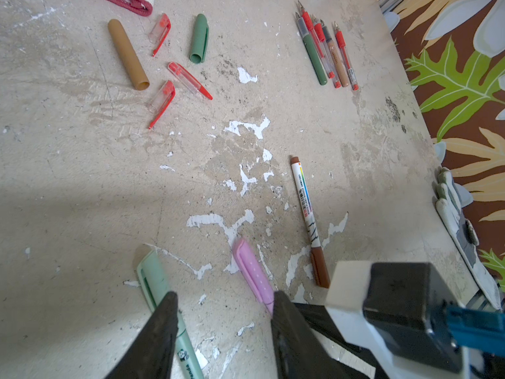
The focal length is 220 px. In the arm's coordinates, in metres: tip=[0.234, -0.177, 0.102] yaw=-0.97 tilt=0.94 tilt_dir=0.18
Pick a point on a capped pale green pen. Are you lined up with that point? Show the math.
Capped pale green pen: at (155, 282)
Spot straight below the gripper: (168, 289)
Error right in the picture ≈ -0.013 m
Error up in the picture ≈ 0.005 m
Picture right, in the arm's axes = (cos(yaw), sin(yaw)) = (cos(-0.97), sin(-0.97)) = (0.565, -0.825)
Picture up, in the arm's axes = (-sin(yaw), cos(yaw)) = (0.825, 0.565)
Move = error right × picture right + error up × picture up = -0.013 × (0.565, -0.825) + 0.005 × (0.825, 0.565) = (-0.003, 0.014) m
Target = tip + move = (0.234, -0.177) + (-0.003, 0.014) = (0.231, -0.163) m
Length of the move = √((-0.003)² + 0.014²) = 0.014 m
Lined up (within 0.02 m)? 0.014 < 0.02, so yes
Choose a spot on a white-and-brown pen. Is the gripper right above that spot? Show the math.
White-and-brown pen: at (305, 203)
Spot straight below the gripper: (168, 289)
Error right in the picture ≈ 0.149 m
Error up in the picture ≈ 0.078 m
Picture right, in the arm's axes = (cos(yaw), sin(yaw)) = (cos(-0.97), sin(-0.97)) = (0.565, -0.825)
Picture up, in the arm's axes = (-sin(yaw), cos(yaw)) = (0.825, 0.565)
Move = error right × picture right + error up × picture up = 0.149 × (0.565, -0.825) + 0.078 × (0.825, 0.565) = (0.149, -0.079) m
Target = tip + move = (0.234, -0.177) + (0.149, -0.079) = (0.383, -0.256) m
Length of the move = √(0.149² + (-0.079)²) = 0.169 m
Lined up (within 0.02 m)? 0.169 ≥ 0.02, so no
